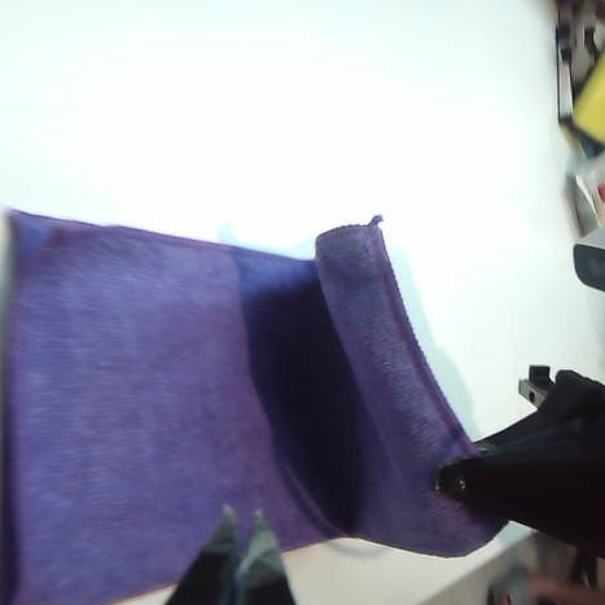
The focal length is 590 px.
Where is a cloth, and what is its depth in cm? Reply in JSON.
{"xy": [189, 377], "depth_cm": 26.0}
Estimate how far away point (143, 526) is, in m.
0.23
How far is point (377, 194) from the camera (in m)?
0.41
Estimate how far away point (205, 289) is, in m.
0.27
